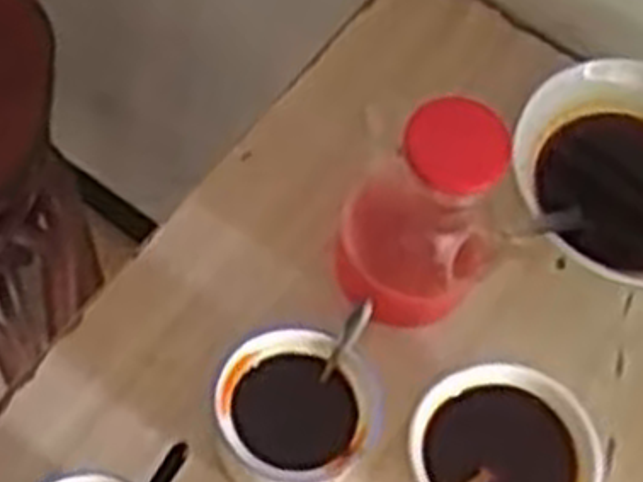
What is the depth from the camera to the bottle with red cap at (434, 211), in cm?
72.1
